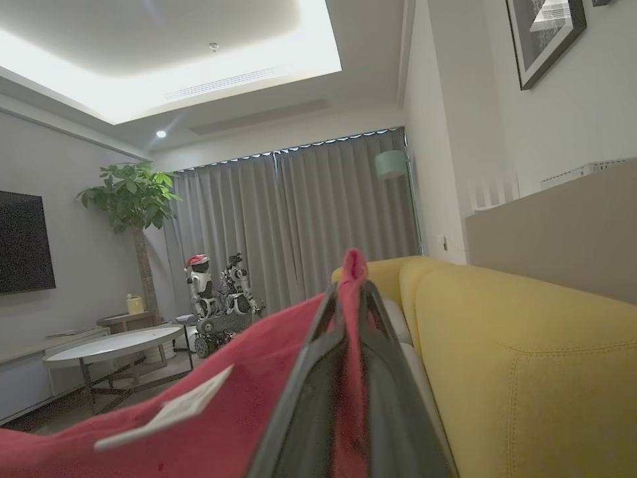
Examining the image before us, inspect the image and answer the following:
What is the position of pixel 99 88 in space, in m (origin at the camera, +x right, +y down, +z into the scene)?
(-1.981, -1.362, 3.208)

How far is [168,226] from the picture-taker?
4257mm

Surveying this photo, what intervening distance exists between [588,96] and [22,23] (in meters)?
3.303

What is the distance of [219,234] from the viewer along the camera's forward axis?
4.117 meters

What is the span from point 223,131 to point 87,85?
4.316 ft

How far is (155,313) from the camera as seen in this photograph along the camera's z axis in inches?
131.70

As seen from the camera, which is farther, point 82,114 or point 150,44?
point 82,114

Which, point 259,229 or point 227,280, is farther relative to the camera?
point 259,229

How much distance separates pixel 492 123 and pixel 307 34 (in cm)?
182.8

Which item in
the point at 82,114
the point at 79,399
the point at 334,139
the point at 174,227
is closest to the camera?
the point at 79,399

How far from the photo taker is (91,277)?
10.166 feet

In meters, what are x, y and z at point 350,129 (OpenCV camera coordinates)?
(0.365, -1.243, 3.808)

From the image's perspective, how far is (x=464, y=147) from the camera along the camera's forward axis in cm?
167.7

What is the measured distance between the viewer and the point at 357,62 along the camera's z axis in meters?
2.925

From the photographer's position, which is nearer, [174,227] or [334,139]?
[334,139]

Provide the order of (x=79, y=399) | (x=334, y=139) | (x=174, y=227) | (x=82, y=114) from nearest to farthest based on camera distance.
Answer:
(x=79, y=399) → (x=82, y=114) → (x=334, y=139) → (x=174, y=227)

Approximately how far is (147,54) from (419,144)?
2.336 metres

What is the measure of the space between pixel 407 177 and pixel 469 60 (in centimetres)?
202.5

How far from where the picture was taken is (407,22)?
7.569ft

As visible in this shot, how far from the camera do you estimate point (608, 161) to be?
2.408 feet

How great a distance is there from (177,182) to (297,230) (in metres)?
1.643

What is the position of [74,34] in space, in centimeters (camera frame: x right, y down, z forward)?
(-174.3, -146.0, 252.9)

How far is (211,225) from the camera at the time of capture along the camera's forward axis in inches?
163.35
